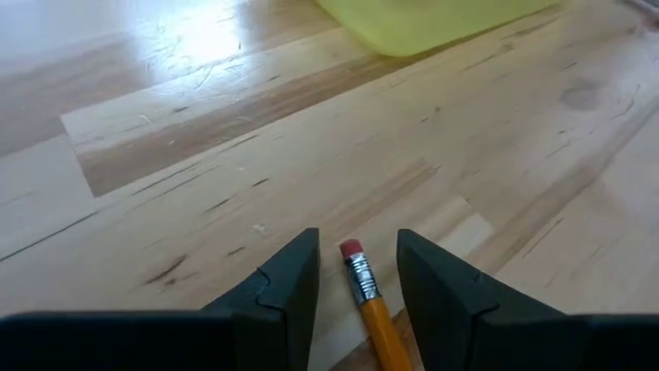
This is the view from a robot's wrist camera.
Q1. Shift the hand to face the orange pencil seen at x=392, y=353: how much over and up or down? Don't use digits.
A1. zero inches to the right, one inch down

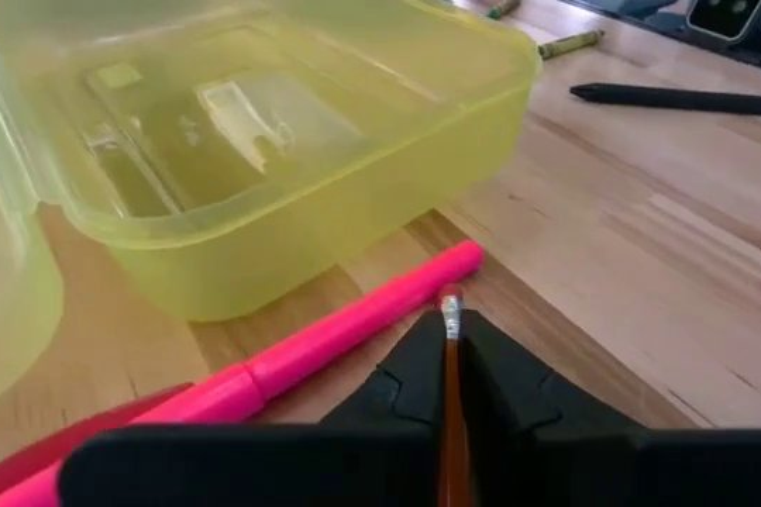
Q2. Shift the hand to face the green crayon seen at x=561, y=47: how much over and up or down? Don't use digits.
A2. three inches to the right, three inches up

